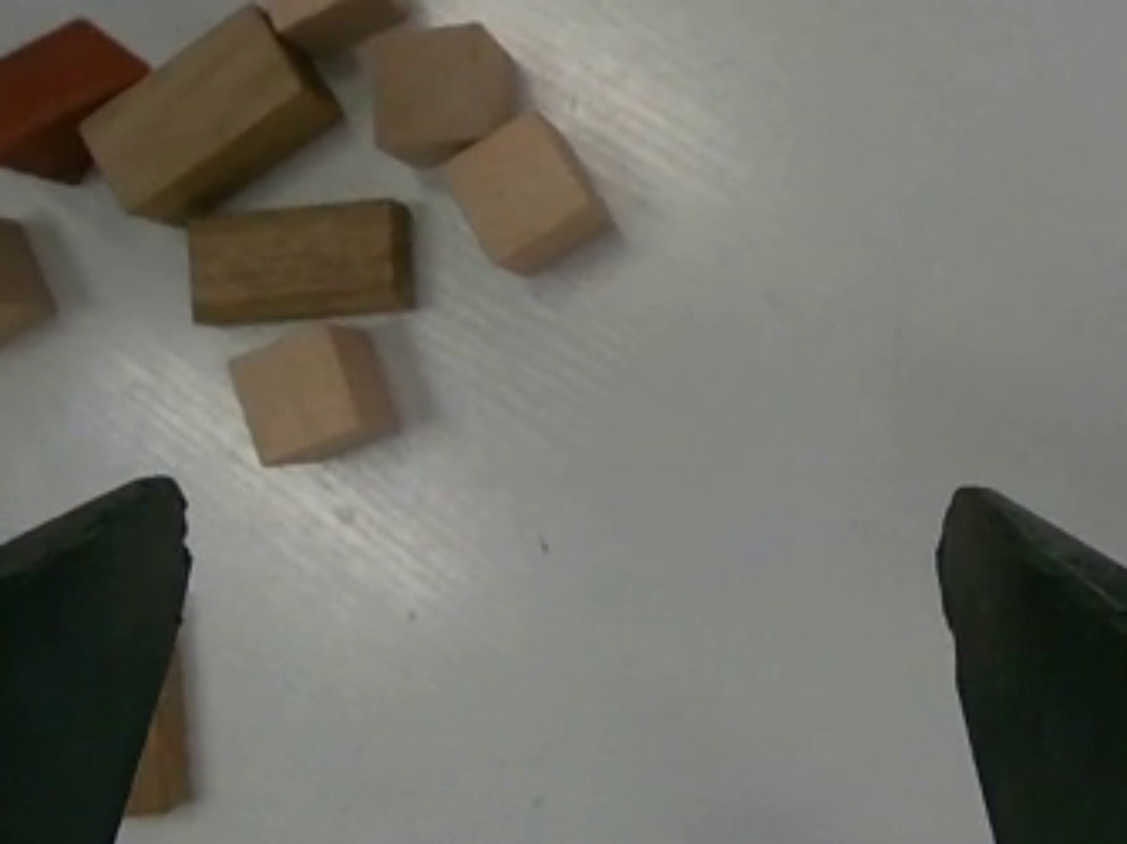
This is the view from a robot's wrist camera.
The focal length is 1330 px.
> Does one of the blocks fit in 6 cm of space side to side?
Yes.
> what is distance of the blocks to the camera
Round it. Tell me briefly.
I'd estimate 36 cm.
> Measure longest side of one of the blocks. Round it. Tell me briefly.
I make the blocks about 6 cm.
